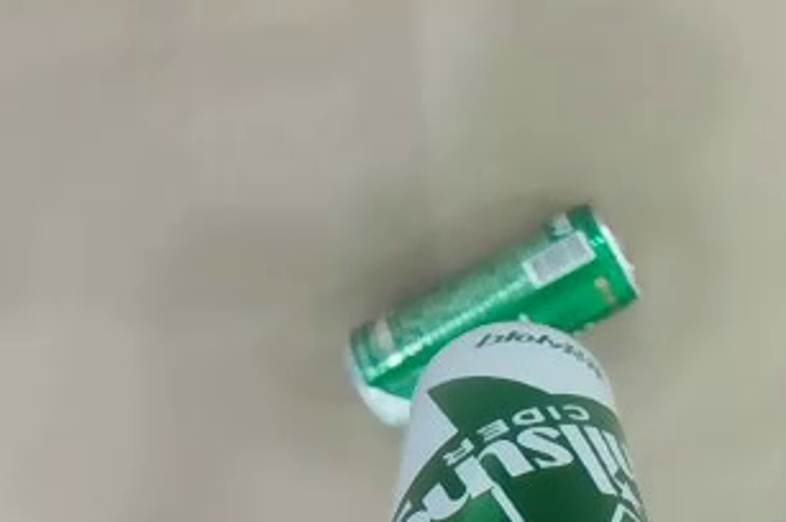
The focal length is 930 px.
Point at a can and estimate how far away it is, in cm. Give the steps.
Pixel: (569, 275)
Edge pixels: (359, 391), (617, 246)
Size in pixels = √((617 − 359)² + (391 − 246)²) = 296 px
Actual size ≈ 13.6 cm
Depth = focal length × actual size / size in pixels = 930 × 13.6 / 296 = 42.7 cm
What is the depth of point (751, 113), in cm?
43.0
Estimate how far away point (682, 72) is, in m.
0.42
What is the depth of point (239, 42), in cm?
40.0
